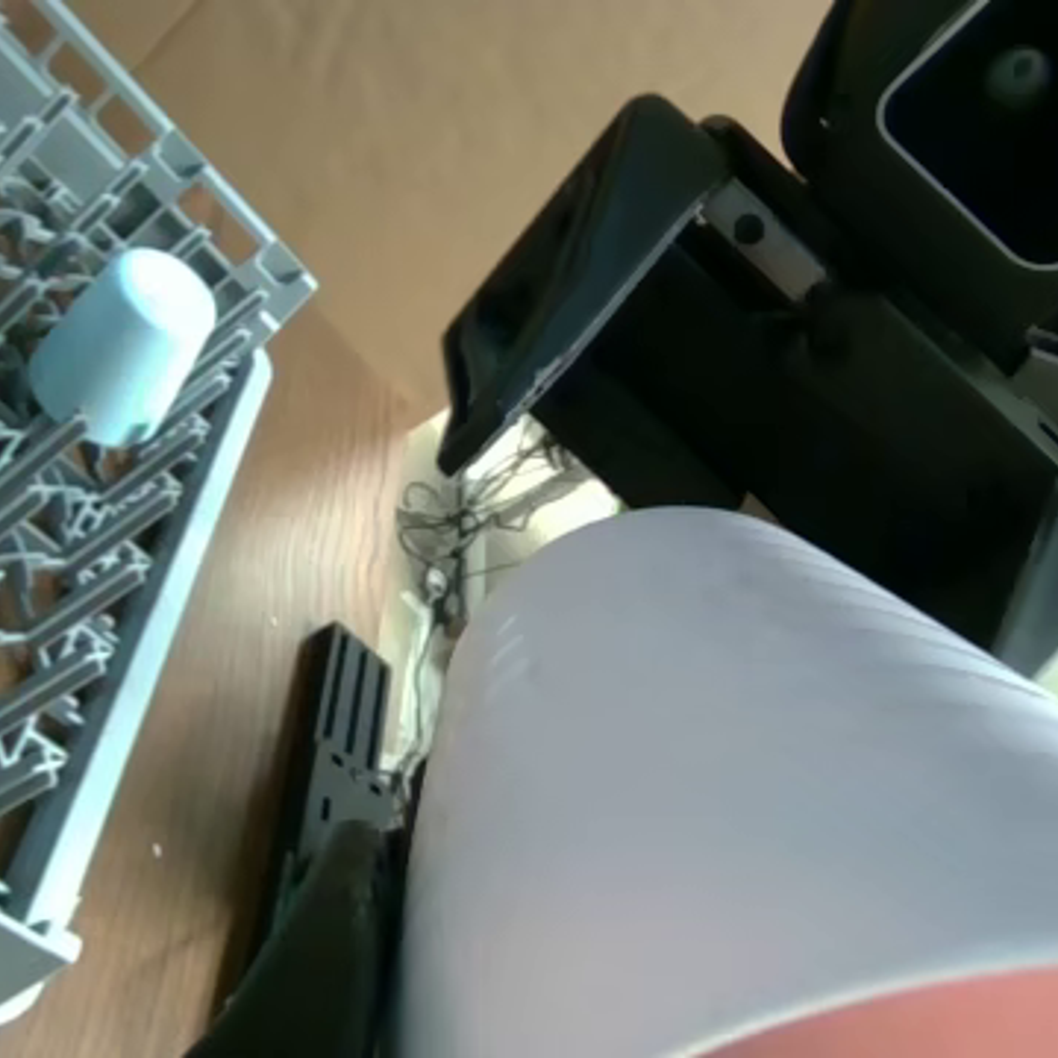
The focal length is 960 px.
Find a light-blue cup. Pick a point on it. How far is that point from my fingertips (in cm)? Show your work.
Where the fingertips would meet: pixel (401, 868), depth ≈ 9.5 cm
Light-blue cup: pixel (124, 339), depth ≈ 46.1 cm
Forward = object depth - fingertip depth = 46.1 - 9.5 = 36.6 cm
Right of the fingertips ≈ -13.7 cm
Down from the fingertips ≈ -12.6 cm
Straight-line distance = sqrt(forward^2 + right^2 + down^2) = sqrt(36.6^2 + (-13.7)^2 + (-12.6)^2) = 41.1 cm
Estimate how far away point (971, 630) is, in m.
0.159
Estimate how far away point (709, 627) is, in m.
0.077
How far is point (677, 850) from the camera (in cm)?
5.2
